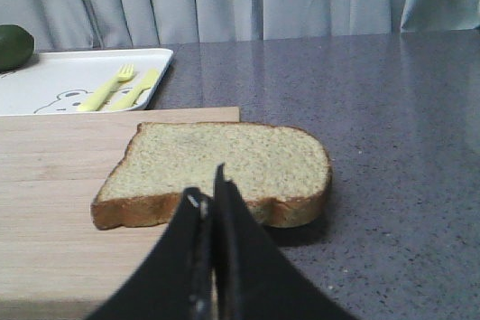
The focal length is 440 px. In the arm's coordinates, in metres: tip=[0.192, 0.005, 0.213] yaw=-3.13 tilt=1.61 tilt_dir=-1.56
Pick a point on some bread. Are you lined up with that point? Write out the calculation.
Bread: pixel (279, 168)
Going straight down, the gripper lands: below the picture
Error right in the picture ≈ 0.039 m
Error up in the picture ≈ 0.155 m
Picture right, in the arm's axes = (cos(yaw), sin(yaw)) = (cos(-3.13), sin(-3.13)) = (-1.000, -0.012)
Picture up, in the arm's axes = (-sin(yaw), cos(yaw)) = (0.012, -1.000)
Move = error right × picture right + error up × picture up = 0.039 × (-1.000, -0.012) + 0.155 × (0.012, -1.000) = (-0.037, -0.155) m
Target = tip + move = (0.192, 0.005) + (-0.037, -0.155) = (0.155, -0.150) m
Distance to move = √((-0.037)² + (-0.155)²) = 0.159 m
Lined up (within 0.02 m)? 0.159 ≥ 0.02, so no
